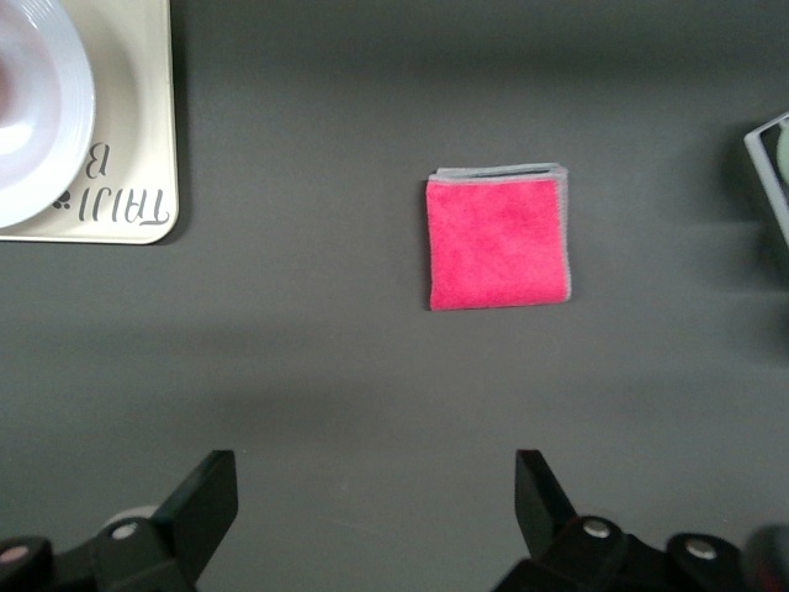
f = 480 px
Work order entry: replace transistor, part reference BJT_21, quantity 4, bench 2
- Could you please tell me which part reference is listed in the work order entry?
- BJT_21
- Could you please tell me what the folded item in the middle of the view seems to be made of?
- It seems to be made of a soft, fuzzy fabric, possibly microfiber.
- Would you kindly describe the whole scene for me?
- The view looks down on a plain dark grey surface with a folded pink cloth with grey edging near the middle. At the upper left is part of a cream tray with dark lettering and a round white dish on it, and the edge of a light-rimmed object shows at the right. Two black gripper fingers reach in from the bottom corners.
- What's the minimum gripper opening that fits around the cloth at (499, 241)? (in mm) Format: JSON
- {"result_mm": 118}
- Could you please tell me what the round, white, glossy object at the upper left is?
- It appears to be a white dish, such as a plate or shallow bowl.
